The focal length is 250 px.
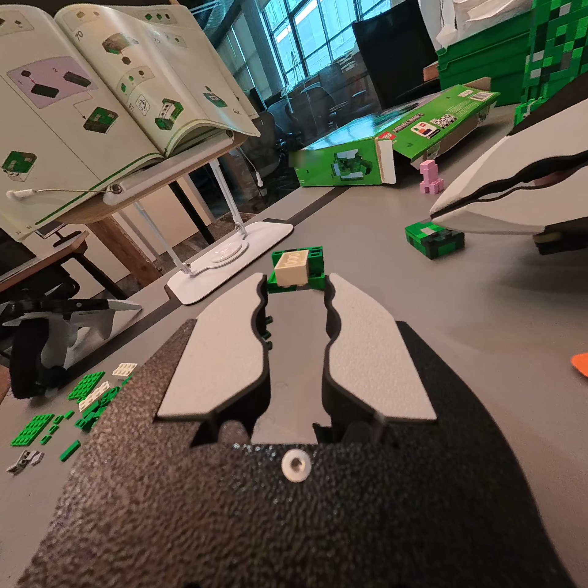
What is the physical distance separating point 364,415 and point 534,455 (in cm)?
10.9

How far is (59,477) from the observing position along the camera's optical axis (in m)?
0.209

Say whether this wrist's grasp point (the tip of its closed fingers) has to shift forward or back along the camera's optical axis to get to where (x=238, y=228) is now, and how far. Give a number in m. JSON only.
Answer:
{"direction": "forward", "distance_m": 0.341}

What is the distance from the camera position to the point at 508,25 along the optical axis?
0.415m

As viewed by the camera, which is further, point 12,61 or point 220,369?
point 12,61

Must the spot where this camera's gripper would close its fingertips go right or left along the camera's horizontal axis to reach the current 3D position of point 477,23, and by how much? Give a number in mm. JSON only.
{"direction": "right", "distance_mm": 331}

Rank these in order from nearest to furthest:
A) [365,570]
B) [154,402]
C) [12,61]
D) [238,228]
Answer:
1. [365,570]
2. [154,402]
3. [12,61]
4. [238,228]

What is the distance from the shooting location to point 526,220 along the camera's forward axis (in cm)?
13.9

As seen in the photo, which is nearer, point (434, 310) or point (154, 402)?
point (154, 402)

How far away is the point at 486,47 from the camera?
0.455 m

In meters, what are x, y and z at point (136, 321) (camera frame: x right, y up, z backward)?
(-0.253, -0.044, -0.395)

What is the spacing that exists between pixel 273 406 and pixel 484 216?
0.610 ft

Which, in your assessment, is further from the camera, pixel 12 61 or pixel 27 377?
pixel 27 377

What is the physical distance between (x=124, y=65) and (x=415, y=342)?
426 mm

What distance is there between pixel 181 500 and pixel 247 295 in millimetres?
73

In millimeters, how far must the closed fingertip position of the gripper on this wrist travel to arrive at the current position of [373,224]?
235

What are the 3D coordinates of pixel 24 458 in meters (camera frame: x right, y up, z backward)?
(-0.264, -0.161, -0.242)

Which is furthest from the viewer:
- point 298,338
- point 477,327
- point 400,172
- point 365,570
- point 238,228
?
point 238,228

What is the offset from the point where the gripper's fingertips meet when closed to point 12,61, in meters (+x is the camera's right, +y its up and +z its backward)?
(-0.284, 0.225, -0.104)

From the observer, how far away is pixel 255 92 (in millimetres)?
4902

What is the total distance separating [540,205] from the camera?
0.445 feet

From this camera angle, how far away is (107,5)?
310 millimetres

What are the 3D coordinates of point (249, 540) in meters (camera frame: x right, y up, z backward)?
(-0.007, -0.040, -0.040)

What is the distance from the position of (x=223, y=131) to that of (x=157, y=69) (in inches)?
3.91

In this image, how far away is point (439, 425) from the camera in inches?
2.39

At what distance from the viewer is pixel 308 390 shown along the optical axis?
0.593 ft

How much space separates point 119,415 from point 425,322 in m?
0.189
